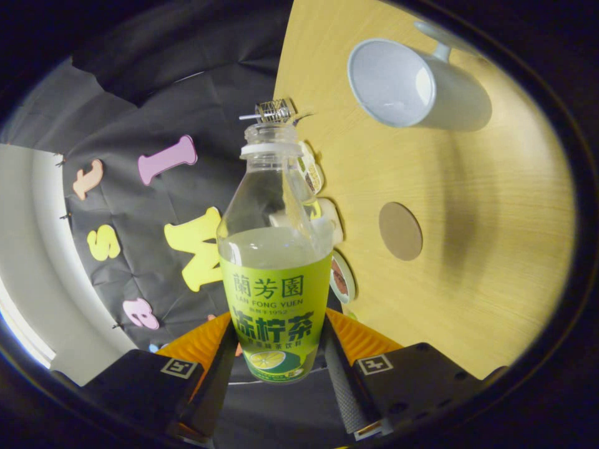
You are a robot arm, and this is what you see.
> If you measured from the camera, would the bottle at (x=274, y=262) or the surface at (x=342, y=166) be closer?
the bottle at (x=274, y=262)
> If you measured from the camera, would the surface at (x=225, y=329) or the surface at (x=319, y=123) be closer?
the surface at (x=225, y=329)
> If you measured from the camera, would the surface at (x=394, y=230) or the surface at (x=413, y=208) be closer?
the surface at (x=413, y=208)
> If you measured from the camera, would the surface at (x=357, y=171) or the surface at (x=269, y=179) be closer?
the surface at (x=269, y=179)
